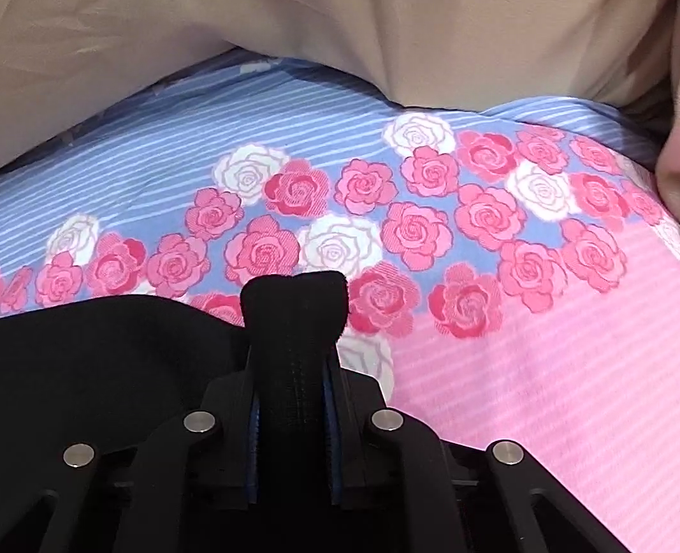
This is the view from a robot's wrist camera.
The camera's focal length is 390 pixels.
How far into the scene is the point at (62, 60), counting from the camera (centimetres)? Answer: 12.6
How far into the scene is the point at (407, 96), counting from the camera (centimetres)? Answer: 19.0
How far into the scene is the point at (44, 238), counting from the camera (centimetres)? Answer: 16.9
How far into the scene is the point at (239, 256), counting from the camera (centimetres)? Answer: 16.0
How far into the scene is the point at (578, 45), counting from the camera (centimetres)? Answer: 16.8
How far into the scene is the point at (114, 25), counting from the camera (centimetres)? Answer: 12.5
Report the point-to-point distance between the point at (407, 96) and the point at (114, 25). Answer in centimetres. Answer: 14.9
